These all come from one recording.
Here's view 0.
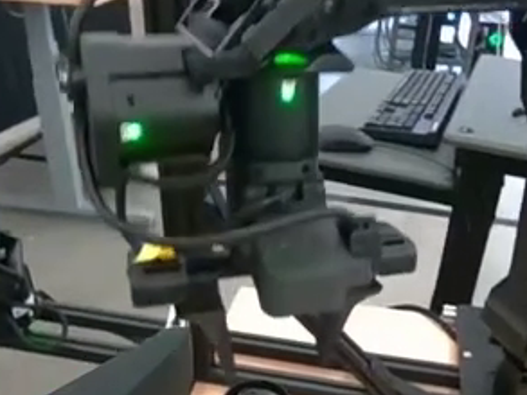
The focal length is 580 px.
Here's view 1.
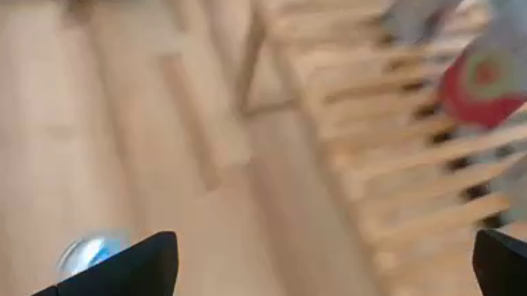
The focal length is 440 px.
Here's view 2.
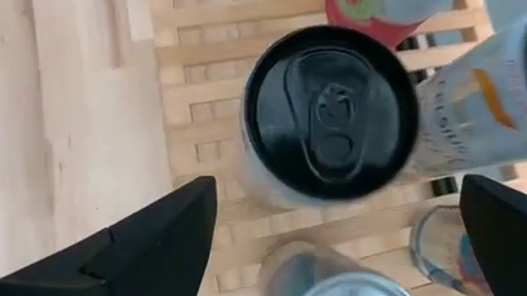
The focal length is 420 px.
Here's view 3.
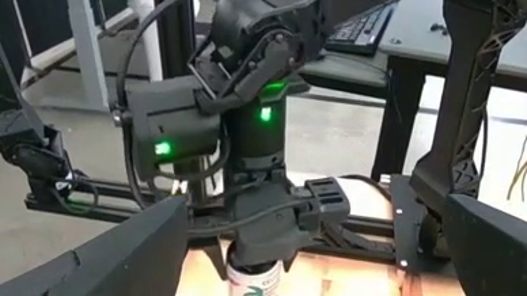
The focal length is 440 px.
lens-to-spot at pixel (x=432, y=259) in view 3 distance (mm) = 617
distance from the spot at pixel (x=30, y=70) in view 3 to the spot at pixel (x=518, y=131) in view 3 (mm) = 3133
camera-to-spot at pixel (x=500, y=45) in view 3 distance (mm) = 438
